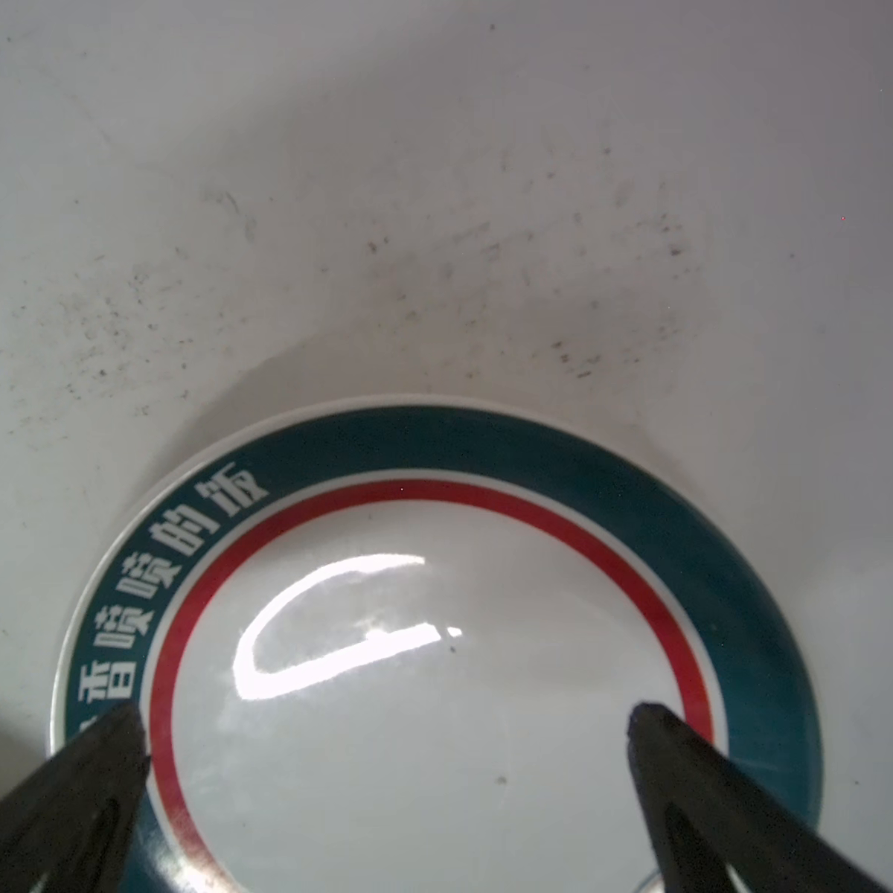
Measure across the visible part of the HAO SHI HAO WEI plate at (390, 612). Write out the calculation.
Actual size ≈ 17.4 cm
Opposite edges: (63, 648), (792, 642)
Size in the image = sqrt((792 - 63)^2 + (648 - 642)^2) = 729 px
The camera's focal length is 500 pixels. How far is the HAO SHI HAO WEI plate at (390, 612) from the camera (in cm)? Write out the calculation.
Depth = focal length * actual size / size in the image = 500 * 17.4 / 729 = 11.9 cm
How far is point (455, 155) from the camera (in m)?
0.109
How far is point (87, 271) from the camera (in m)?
0.121
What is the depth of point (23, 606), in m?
0.140
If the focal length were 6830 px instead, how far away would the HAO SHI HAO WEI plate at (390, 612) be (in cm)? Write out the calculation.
Depth = focal length * actual size / size in the image = 6830 * 17.4 / 729 = 163.0 cm
